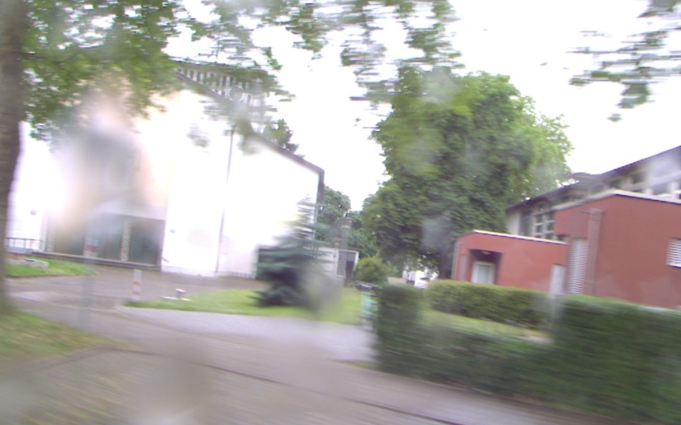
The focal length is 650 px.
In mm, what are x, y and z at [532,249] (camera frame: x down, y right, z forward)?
(1774, 9807, 32480)

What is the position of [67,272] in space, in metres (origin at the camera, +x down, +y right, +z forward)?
(2.76, -12.66, 31.58)

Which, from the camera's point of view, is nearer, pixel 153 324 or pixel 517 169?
pixel 153 324

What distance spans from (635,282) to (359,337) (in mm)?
7837

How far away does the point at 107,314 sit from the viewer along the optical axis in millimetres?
15270

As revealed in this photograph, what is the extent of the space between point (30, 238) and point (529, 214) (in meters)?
36.7

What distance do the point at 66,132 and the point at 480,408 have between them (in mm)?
14931

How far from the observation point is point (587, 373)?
8.36m

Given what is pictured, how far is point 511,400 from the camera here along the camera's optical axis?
29.1ft

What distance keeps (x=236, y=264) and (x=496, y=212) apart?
23830 millimetres

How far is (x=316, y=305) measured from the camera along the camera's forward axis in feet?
70.7

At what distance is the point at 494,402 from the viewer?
877 cm

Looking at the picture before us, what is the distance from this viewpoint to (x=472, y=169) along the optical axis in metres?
39.6

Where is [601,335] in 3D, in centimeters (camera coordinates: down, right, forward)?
(157, 350, 836)

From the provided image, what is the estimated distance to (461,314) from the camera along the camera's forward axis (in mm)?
24458

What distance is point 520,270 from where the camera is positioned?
32.4m

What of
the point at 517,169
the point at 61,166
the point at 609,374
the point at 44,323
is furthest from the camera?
the point at 61,166

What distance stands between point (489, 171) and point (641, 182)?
9.07 metres

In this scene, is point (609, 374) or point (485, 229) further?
point (485, 229)

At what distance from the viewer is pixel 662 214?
16949mm

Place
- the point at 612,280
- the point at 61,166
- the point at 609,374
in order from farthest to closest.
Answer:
1. the point at 61,166
2. the point at 612,280
3. the point at 609,374

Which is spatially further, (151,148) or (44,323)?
(151,148)

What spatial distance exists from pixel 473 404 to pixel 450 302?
15747 millimetres
